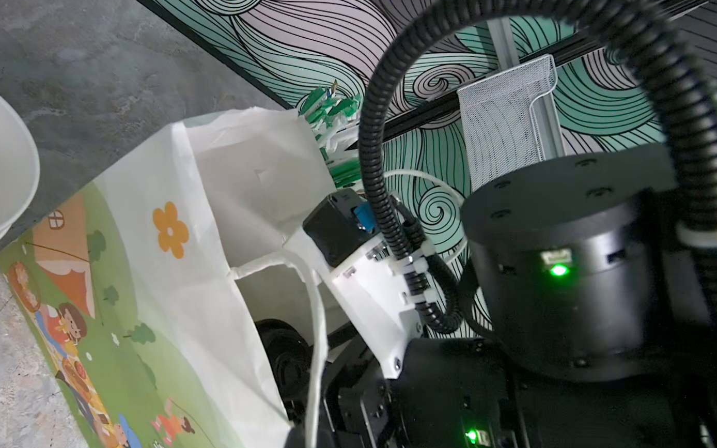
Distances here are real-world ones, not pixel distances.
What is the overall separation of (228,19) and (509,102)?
50.9 centimetres

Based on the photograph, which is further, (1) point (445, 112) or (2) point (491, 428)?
(1) point (445, 112)

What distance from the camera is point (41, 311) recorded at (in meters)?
0.23

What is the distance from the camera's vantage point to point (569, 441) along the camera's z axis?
14.3 cm

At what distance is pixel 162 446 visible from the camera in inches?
7.97

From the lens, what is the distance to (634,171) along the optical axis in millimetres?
121

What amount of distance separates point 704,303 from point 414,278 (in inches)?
3.86

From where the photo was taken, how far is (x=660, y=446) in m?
0.13

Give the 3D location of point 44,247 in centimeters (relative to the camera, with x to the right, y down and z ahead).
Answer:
(-21.4, 1.4, 20.5)

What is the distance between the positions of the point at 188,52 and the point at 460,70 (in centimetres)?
52.9

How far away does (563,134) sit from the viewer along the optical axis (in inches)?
28.44

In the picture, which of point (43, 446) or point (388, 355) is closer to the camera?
point (388, 355)

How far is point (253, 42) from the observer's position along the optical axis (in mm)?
607

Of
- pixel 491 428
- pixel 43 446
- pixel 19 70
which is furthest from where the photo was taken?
pixel 19 70

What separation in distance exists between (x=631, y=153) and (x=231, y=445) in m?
0.20

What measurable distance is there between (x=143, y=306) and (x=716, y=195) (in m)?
0.21

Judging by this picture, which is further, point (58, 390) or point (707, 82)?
point (58, 390)

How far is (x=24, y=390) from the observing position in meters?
0.25

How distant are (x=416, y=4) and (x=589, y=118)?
366 mm

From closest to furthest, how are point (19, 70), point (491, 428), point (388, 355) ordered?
1. point (491, 428)
2. point (388, 355)
3. point (19, 70)

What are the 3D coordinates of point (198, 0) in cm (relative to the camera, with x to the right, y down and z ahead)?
(-24.8, -31.9, 51.8)

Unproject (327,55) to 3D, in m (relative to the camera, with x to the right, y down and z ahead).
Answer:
(-0.066, -0.295, 0.673)

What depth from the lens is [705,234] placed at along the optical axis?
0.10 meters
